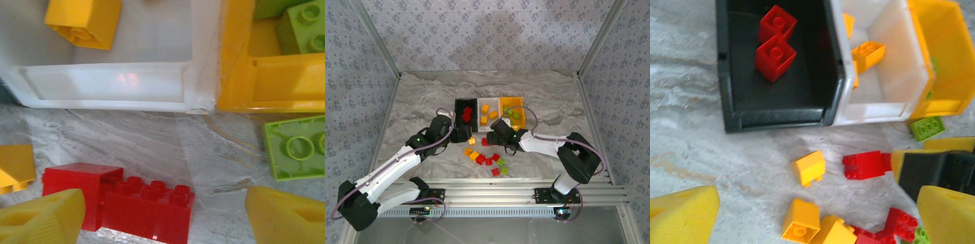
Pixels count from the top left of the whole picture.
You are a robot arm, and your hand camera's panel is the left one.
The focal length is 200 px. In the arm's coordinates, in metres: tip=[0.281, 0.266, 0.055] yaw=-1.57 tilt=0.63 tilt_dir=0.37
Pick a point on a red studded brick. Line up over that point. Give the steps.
Red studded brick: pixel (147, 208)
Going straight down, the gripper lands at: (172, 190)
Offset right in the picture: about -0.012 m
Offset up in the picture: about -0.008 m
Picture right, in the arm's axes = (cos(yaw), sin(yaw)) = (cos(-1.57), sin(-1.57)) = (0.001, -1.000)
Picture up, in the arm's axes = (-sin(yaw), cos(yaw)) = (1.000, 0.001)
Move = offset right * picture right + offset up * picture up = -0.012 * (0.001, -1.000) + (-0.008) * (1.000, 0.001) = (-0.008, 0.012) m
Goal = tip + move = (0.281, 0.266) + (-0.008, 0.012) = (0.273, 0.278) m
Distance to move = sqrt((-0.008)^2 + 0.012^2) = 0.014 m
Lined up before the move (within 0.02 m)? 0.014 < 0.02, so yes
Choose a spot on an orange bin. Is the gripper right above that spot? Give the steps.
Orange bin: pixel (236, 61)
Going straight down, the gripper lands at: (172, 190)
Offset right in the picture: about 0.034 m
Offset up in the picture: about 0.056 m
Picture right, in the arm's axes = (cos(yaw), sin(yaw)) = (cos(-1.57), sin(-1.57)) = (0.001, -1.000)
Picture up, in the arm's axes = (-sin(yaw), cos(yaw)) = (1.000, 0.001)
Move = offset right * picture right + offset up * picture up = 0.034 * (0.001, -1.000) + 0.056 * (1.000, 0.001) = (0.056, -0.034) m
Goal = tip + move = (0.281, 0.266) + (0.056, -0.034) = (0.337, 0.232) m
Distance to move = sqrt(0.056^2 + (-0.034)^2) = 0.066 m
Lined up (within 0.02 m)? 0.066 >= 0.02, so no
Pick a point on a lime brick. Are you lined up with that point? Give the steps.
Lime brick: pixel (294, 147)
Going straight down, the gripper lands at: (172, 190)
Offset right in the picture: about 0.066 m
Offset up in the picture: about 0.022 m
Picture right, in the arm's axes = (cos(yaw), sin(yaw)) = (cos(-1.57), sin(-1.57)) = (0.001, -1.000)
Picture up, in the arm's axes = (-sin(yaw), cos(yaw)) = (1.000, 0.001)
Move = offset right * picture right + offset up * picture up = 0.066 * (0.001, -1.000) + 0.022 * (1.000, 0.001) = (0.022, -0.066) m
Goal = tip + move = (0.281, 0.266) + (0.022, -0.066) = (0.303, 0.200) m
Distance to move = sqrt(0.022^2 + (-0.066)^2) = 0.070 m
Lined up (within 0.02 m)? 0.070 >= 0.02, so no
